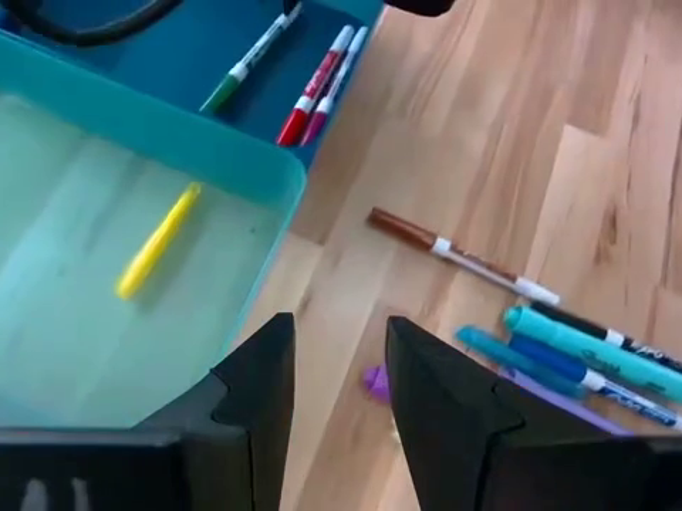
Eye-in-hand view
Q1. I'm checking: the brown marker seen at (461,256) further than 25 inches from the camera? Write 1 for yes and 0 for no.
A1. 0

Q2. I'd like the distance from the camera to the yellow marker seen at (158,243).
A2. About 10.9 inches from the camera.

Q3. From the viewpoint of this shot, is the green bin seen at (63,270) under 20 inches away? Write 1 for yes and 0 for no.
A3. 1

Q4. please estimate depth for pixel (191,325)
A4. I'd estimate 10.8 inches.

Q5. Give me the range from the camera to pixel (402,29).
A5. About 14.9 inches.

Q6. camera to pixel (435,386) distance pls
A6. Roughly 3.1 inches.

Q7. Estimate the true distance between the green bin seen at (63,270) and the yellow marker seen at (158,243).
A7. The distance is about 2.4 inches.

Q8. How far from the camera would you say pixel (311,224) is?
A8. 12.2 inches or so.

